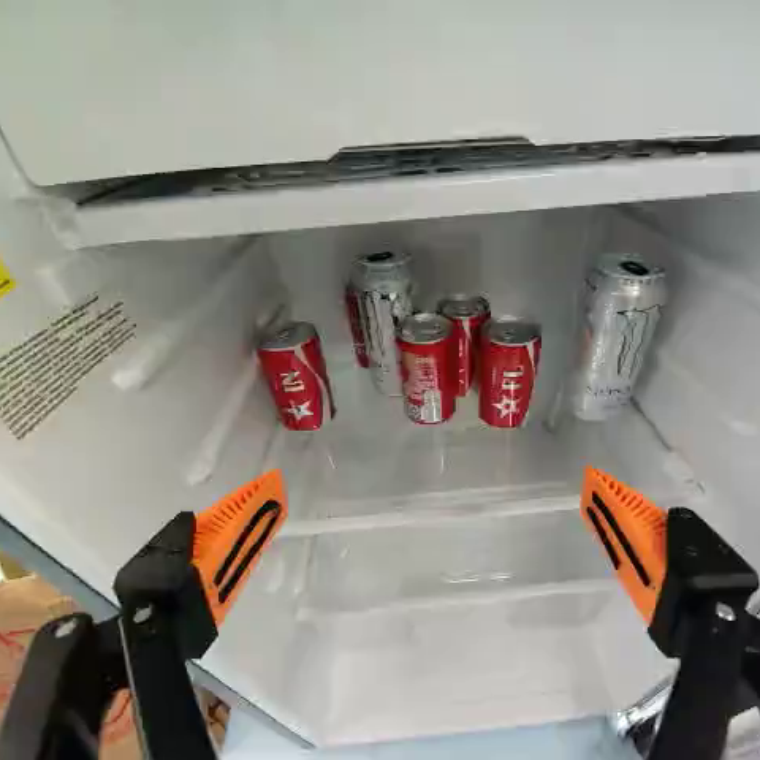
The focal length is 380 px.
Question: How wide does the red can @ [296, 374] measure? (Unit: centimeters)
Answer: roughly 5.6 centimeters

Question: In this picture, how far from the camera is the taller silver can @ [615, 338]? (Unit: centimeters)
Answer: roughly 32.5 centimeters

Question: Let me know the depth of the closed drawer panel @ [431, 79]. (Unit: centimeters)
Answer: roughly 13.9 centimeters

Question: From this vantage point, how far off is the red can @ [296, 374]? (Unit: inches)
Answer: roughly 14.0 inches

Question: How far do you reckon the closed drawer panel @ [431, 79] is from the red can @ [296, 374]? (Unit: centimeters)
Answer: roughly 26.8 centimeters

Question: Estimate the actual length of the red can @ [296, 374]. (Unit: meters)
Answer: roughly 0.108 meters

